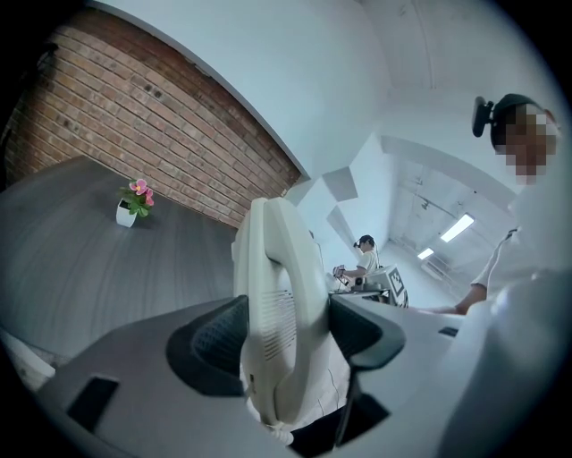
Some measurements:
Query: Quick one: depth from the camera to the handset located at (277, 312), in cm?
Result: 9.1 centimeters
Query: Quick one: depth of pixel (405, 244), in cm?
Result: 392.8 centimeters
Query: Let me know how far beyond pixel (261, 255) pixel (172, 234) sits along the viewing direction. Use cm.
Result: 34.4 centimeters
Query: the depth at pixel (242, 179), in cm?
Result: 84.6 centimeters
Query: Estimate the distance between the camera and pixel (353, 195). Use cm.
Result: 111.6 centimeters
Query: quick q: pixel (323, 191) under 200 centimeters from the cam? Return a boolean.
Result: true
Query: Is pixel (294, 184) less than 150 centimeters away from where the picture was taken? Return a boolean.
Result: true
